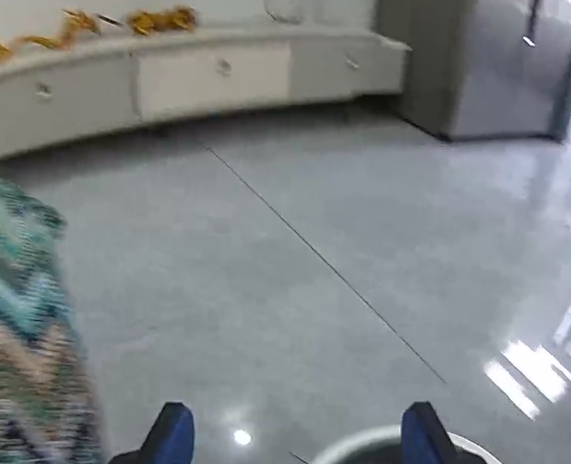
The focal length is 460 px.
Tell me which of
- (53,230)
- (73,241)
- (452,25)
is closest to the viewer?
(53,230)

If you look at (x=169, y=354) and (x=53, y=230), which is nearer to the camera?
(x=53, y=230)

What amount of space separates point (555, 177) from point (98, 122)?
1.859 meters

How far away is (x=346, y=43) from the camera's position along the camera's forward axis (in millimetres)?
1765

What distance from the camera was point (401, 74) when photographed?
6.515 ft

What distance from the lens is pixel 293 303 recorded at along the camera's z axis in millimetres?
984

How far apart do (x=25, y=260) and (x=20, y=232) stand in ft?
0.143

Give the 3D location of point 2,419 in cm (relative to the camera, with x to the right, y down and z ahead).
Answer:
(-14.1, 8.7, 18.3)

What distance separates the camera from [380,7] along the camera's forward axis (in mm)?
2010

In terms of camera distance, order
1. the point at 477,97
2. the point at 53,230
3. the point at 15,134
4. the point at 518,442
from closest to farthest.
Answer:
the point at 53,230 → the point at 518,442 → the point at 15,134 → the point at 477,97

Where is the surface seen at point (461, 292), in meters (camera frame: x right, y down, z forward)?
(0.428, 0.141, 1.061)

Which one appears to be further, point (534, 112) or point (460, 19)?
point (534, 112)

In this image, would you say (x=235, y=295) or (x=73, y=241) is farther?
(x=73, y=241)

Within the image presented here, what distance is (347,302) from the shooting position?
1002mm

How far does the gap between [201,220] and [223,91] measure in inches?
24.62

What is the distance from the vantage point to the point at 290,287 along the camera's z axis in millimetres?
1028

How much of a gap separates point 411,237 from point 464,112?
90.3 centimetres

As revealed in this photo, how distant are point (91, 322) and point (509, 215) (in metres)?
1.299

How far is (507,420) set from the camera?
743mm

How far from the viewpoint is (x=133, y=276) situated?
3.362 ft

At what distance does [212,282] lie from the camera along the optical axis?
1.027 meters

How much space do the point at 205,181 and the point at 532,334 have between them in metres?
1.032

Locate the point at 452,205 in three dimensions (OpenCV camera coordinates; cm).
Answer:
(54.5, -9.8, 144.4)
